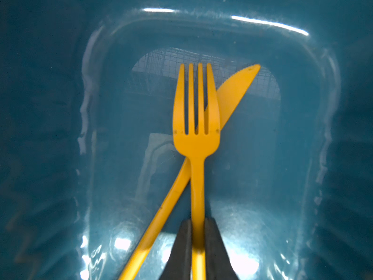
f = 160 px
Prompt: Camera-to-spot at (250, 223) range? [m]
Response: About 0.094 m from the camera.

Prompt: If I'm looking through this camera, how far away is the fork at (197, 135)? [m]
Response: The fork at (197, 135) sits about 0.079 m away.

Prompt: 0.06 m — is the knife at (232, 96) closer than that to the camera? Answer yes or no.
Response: no

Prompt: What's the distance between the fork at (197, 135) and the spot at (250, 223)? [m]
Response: That's roughly 0.061 m.

